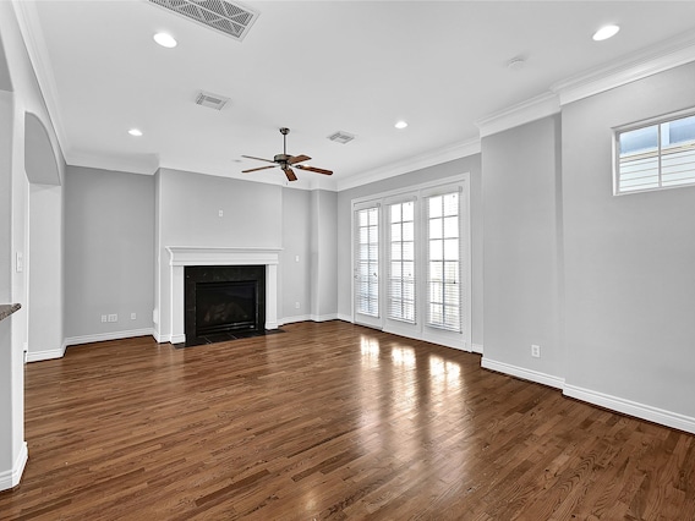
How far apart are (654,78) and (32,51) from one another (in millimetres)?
4690

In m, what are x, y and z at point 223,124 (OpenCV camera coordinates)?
(-1.45, -1.59, 4.13)

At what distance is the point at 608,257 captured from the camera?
3.11 m

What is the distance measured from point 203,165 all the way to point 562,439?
5772 mm

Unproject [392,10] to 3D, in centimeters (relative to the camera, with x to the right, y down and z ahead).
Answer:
(29, -161, 229)

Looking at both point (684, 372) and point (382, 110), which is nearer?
point (684, 372)

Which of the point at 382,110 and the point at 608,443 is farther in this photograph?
the point at 382,110

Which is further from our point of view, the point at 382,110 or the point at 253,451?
the point at 382,110

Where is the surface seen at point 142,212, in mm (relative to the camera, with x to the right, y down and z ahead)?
(-3356, -789, 5757)

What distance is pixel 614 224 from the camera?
10.1 ft

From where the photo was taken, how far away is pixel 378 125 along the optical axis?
14.0 feet

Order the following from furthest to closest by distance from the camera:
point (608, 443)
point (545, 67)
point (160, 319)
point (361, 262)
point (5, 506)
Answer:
1. point (361, 262)
2. point (160, 319)
3. point (545, 67)
4. point (608, 443)
5. point (5, 506)

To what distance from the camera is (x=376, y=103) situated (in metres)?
3.66

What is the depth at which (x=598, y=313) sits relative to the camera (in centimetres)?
317

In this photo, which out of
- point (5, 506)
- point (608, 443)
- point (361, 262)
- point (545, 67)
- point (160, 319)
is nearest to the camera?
point (5, 506)

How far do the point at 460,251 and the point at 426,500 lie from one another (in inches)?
142

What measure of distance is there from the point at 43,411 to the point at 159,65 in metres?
3.09

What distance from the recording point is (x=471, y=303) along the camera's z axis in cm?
491

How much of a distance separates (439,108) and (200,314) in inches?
184

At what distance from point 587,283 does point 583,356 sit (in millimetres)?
673

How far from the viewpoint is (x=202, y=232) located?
5.81 metres

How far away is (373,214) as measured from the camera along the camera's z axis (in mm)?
6533

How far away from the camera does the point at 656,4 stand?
7.57ft
